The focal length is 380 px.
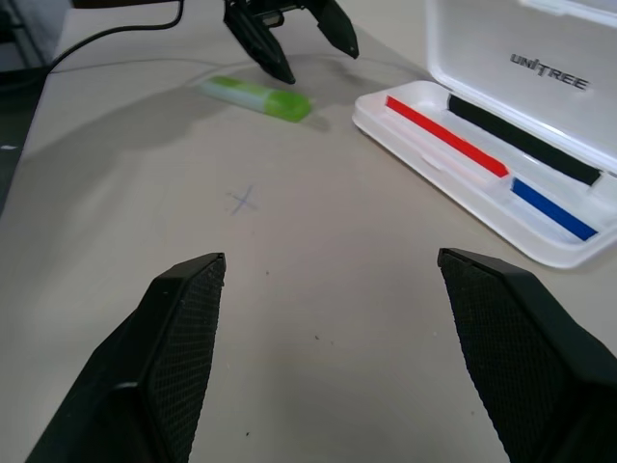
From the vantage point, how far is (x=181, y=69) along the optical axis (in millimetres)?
385

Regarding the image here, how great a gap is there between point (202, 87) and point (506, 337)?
35.4 centimetres

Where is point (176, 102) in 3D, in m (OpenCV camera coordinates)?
(-0.114, -0.117, 0.344)

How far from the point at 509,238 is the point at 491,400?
0.175 metres

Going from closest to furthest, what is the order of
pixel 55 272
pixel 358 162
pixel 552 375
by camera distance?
1. pixel 552 375
2. pixel 55 272
3. pixel 358 162

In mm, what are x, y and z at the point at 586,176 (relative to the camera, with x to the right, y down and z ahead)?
(190, -37, 250)

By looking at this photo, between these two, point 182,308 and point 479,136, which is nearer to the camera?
point 182,308

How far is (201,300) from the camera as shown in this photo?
8.1 centimetres

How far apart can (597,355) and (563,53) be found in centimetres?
24.8

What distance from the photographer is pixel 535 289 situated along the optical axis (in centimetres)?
7.1

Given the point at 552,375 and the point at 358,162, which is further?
the point at 358,162

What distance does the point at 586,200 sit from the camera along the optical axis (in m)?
0.245

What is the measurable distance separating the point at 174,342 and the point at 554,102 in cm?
28.9

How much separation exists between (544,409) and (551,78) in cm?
26.1

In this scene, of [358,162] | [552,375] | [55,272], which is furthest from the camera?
[358,162]

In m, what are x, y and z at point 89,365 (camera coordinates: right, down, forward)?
(-0.035, 0.022, 0.061)

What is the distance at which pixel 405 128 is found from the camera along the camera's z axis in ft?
0.981

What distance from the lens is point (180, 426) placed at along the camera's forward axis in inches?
2.63

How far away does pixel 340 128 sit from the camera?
0.316 metres

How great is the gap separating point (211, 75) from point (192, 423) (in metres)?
0.365

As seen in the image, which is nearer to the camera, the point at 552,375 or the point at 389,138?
the point at 552,375

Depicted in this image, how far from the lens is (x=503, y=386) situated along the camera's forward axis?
0.070m

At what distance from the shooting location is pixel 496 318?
7.4 centimetres
